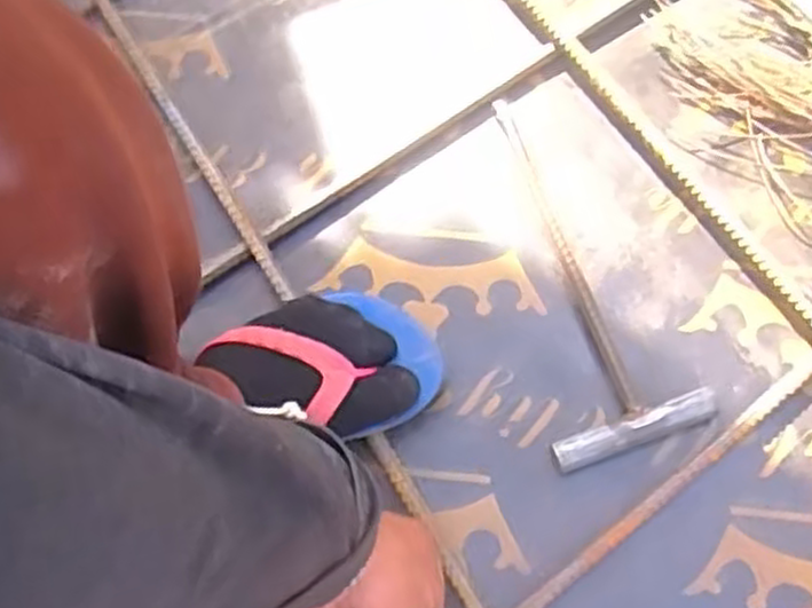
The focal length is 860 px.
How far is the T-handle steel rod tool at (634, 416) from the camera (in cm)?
64.3
